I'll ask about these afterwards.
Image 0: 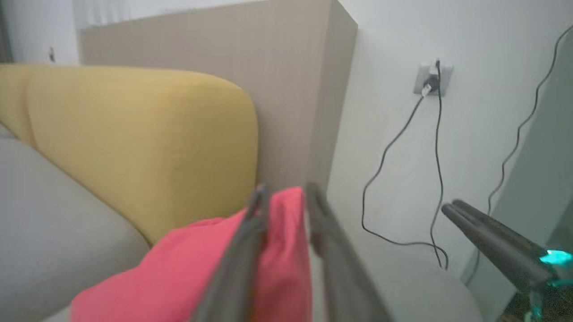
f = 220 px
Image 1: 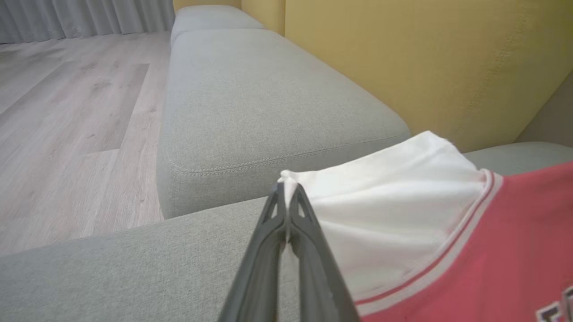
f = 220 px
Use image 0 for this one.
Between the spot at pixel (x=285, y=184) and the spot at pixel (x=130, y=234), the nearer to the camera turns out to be the spot at pixel (x=130, y=234).
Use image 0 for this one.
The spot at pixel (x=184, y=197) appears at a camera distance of 49 centimeters.
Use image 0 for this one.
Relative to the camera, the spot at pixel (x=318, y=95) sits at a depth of 59 centimeters.
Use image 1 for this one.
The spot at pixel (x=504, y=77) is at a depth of 39 centimeters.
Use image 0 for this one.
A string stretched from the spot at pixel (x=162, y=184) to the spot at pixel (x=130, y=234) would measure 16 centimeters.
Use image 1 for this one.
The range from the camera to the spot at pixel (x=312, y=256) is 7 centimeters.
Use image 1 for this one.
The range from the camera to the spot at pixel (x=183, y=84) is 57 centimeters.
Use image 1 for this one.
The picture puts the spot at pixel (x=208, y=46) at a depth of 81 centimeters.
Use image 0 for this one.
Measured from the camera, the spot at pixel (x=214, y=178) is 53 centimeters away.
